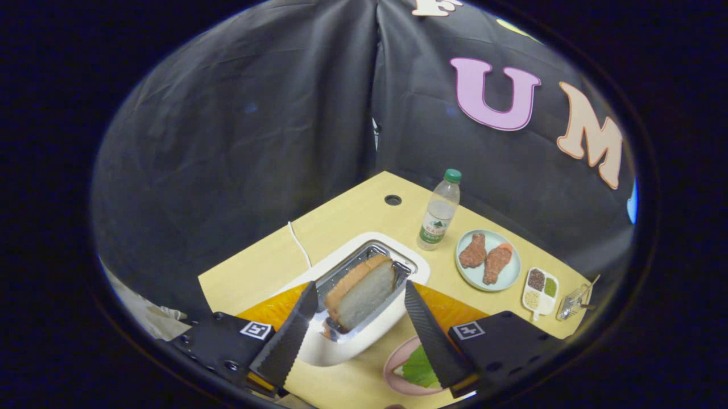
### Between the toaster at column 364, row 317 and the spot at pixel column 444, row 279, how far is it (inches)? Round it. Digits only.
11

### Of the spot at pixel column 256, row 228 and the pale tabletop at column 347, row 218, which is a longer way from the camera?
spot at pixel column 256, row 228

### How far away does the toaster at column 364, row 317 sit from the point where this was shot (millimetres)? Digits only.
166

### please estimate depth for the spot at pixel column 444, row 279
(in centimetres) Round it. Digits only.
38

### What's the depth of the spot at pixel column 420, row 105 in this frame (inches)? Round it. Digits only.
23

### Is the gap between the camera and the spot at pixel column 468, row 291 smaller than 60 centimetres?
Yes.

